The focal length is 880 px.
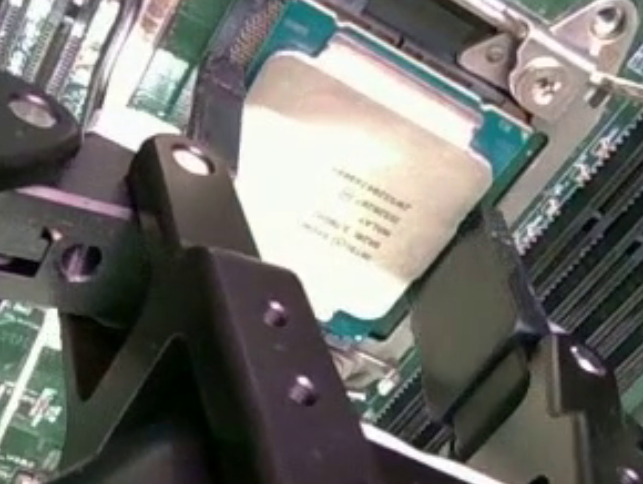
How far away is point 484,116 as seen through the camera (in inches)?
5.65

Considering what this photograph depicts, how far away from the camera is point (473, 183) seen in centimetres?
14.5

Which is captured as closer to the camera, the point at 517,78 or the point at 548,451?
the point at 548,451

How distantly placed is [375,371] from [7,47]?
0.307 ft

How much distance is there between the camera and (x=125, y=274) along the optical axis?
0.357 ft

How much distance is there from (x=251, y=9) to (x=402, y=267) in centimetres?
5.1

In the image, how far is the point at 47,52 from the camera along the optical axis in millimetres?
139

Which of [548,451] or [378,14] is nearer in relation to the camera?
[548,451]

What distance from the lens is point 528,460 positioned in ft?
0.345

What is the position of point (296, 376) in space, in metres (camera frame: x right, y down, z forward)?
(-0.002, 0.012, 0.079)

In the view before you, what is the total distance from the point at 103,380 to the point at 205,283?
0.092 ft

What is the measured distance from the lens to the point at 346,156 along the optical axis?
143 mm

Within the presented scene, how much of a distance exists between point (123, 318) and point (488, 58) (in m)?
0.072

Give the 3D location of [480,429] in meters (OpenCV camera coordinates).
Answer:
(0.022, 0.026, 0.122)

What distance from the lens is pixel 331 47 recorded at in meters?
0.135

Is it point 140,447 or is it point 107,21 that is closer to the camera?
point 140,447

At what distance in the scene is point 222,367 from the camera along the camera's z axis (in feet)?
0.256
